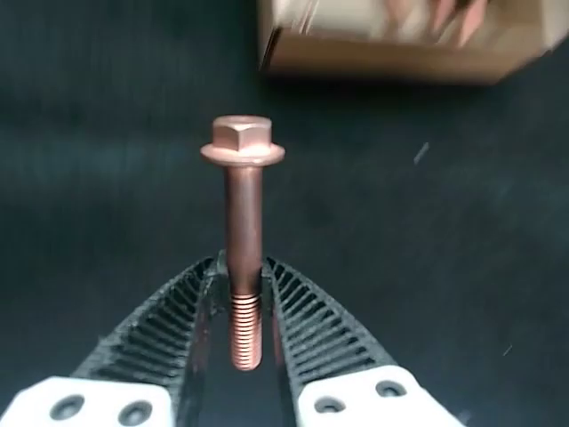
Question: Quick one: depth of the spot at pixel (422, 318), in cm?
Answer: approx. 20.4 centimeters

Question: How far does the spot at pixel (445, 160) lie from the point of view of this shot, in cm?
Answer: approx. 21.9 centimeters

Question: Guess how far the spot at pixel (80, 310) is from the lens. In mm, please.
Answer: approx. 170 millimeters

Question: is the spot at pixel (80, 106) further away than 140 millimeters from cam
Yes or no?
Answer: yes

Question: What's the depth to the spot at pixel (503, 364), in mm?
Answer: approx. 210 millimeters

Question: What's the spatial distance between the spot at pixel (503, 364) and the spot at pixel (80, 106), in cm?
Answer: approx. 24.4 centimeters

